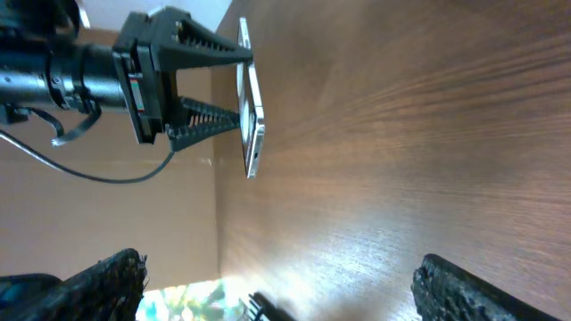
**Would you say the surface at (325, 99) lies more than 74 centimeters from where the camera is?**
no

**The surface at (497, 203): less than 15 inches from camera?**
yes

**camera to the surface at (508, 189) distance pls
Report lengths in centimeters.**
20.7 centimeters

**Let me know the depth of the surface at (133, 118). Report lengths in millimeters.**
250 millimeters

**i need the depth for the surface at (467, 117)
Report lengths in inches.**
9.1 inches

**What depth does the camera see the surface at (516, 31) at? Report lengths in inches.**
7.9 inches

